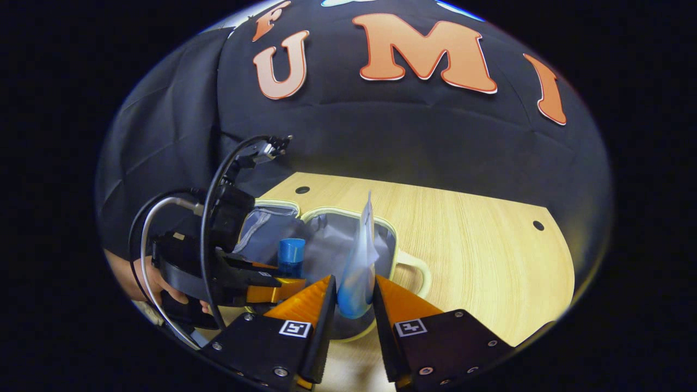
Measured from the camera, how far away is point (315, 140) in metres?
0.567

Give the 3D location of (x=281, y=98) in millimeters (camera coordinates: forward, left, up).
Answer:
(480, 242, 407)

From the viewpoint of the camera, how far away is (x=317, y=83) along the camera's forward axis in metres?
0.414

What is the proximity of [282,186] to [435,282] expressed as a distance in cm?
63.4

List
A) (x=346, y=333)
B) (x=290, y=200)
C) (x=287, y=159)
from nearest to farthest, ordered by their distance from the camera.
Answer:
1. (x=346, y=333)
2. (x=290, y=200)
3. (x=287, y=159)

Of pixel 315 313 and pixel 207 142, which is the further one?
pixel 207 142

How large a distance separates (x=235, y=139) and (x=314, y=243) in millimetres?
759

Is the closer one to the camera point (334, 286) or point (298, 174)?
point (334, 286)

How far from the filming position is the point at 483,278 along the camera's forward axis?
25.0 centimetres

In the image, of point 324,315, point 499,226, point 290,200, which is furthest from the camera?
point 290,200

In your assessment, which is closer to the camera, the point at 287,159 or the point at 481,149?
the point at 481,149

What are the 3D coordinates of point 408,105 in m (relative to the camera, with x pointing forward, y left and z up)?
(0.378, -0.149, 0.283)

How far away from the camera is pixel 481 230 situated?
14.44 inches

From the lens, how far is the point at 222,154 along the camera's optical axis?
28.28 inches

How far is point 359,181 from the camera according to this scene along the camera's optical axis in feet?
2.033

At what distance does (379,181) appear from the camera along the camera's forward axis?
61.3 centimetres

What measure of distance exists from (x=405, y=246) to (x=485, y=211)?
1.018 feet

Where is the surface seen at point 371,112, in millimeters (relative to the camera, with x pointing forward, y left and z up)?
(432, -56, 280)

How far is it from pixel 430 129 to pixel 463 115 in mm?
107

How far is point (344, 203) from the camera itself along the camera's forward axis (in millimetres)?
526

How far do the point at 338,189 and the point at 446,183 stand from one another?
14.33 inches

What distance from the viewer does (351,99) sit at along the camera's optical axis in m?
0.423

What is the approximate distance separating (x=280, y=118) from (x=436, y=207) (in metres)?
0.629
